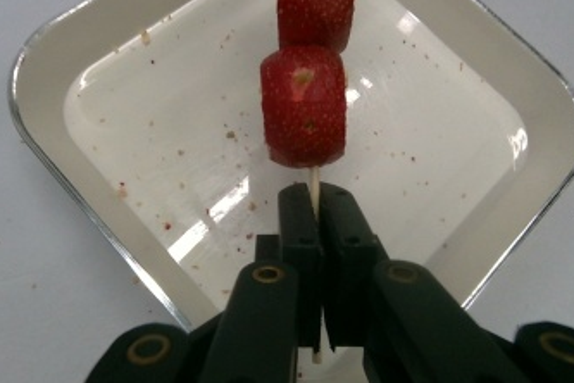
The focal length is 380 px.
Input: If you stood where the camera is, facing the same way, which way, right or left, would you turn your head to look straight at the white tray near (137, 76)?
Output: left
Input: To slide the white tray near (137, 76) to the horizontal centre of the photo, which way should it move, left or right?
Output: right
